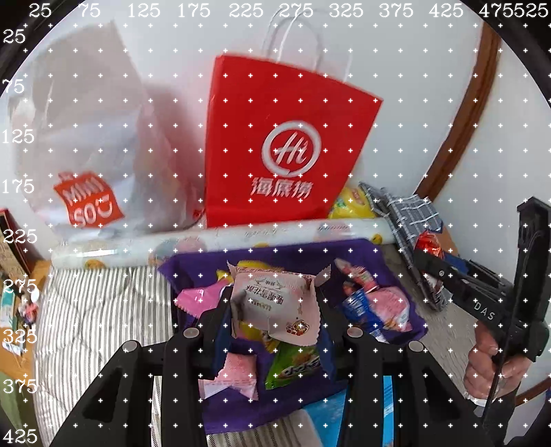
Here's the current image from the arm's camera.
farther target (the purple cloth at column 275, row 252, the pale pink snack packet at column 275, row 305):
The purple cloth.
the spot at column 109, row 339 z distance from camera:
0.179 metres.
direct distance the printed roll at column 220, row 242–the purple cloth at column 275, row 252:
0.080 metres.
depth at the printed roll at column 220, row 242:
0.277 metres.
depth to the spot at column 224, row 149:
0.249 metres.
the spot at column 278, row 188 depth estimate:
0.315 metres.
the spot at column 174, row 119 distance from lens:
0.273 metres.
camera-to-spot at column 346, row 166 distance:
0.311 metres.
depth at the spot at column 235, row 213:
0.328 metres.
